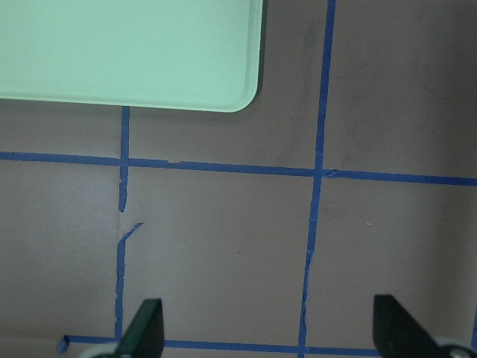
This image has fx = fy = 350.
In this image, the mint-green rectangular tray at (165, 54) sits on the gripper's left.
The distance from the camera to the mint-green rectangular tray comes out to 41.2 centimeters.
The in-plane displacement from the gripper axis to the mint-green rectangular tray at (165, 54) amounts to 10.4 centimeters to the left and 18.1 centimeters up.
